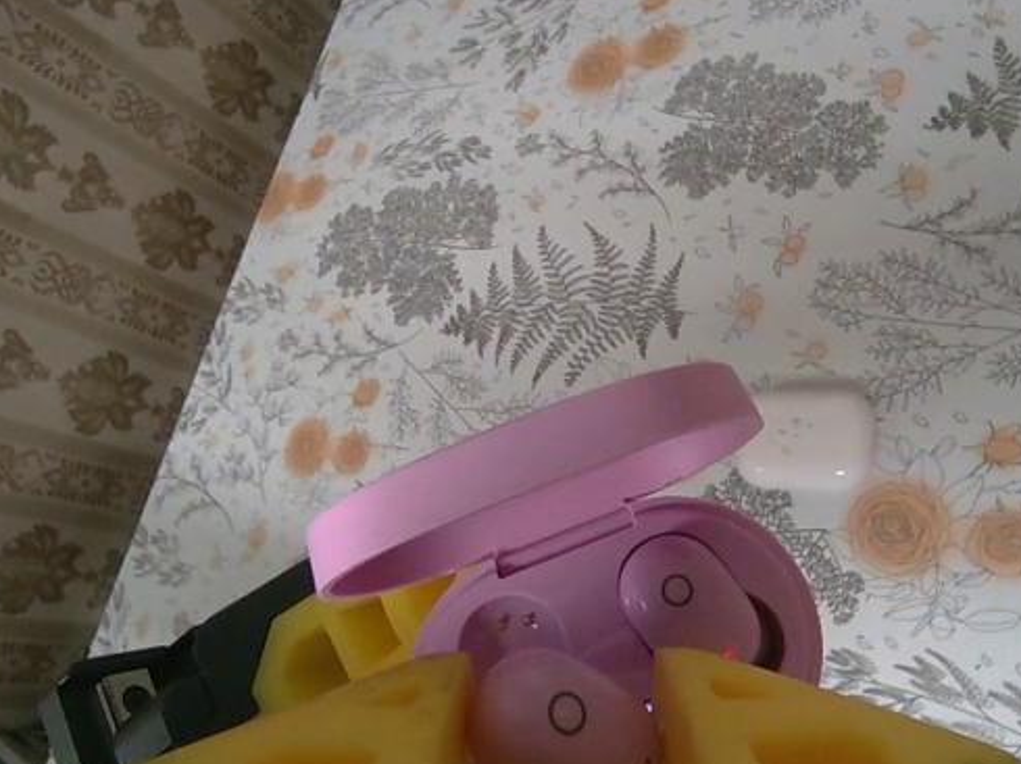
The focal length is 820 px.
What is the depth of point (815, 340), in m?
0.385
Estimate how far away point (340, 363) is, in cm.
53.9
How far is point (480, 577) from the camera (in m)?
0.117
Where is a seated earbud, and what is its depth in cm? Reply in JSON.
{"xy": [684, 598], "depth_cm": 11.0}
